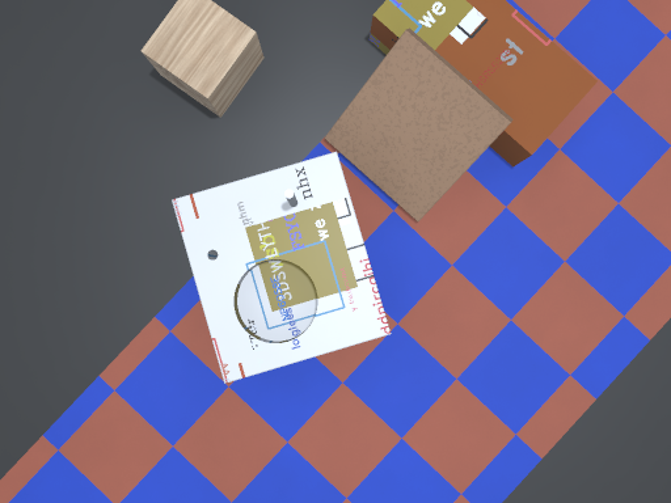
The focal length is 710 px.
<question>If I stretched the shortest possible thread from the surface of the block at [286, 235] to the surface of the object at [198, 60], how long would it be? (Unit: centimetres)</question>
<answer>4.7 cm.</answer>
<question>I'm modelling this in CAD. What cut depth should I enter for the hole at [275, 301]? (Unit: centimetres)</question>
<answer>1.4 cm.</answer>
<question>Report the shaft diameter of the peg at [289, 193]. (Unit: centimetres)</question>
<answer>0.5 cm.</answer>
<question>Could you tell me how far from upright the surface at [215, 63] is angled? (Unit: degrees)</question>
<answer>90 degrees.</answer>
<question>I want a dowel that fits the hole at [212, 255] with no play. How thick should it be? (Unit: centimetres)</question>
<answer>0.6 cm.</answer>
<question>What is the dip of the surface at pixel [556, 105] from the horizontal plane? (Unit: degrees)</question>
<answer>0 degrees.</answer>
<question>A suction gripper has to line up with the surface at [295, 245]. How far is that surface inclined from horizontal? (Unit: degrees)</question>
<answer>0 degrees.</answer>
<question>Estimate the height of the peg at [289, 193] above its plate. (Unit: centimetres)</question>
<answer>4.0 cm.</answer>
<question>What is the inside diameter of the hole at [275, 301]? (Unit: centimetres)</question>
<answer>4.5 cm.</answer>
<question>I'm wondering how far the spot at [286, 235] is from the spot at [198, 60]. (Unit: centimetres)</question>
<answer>10.5 cm.</answer>
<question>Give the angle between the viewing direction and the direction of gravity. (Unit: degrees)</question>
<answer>2 degrees.</answer>
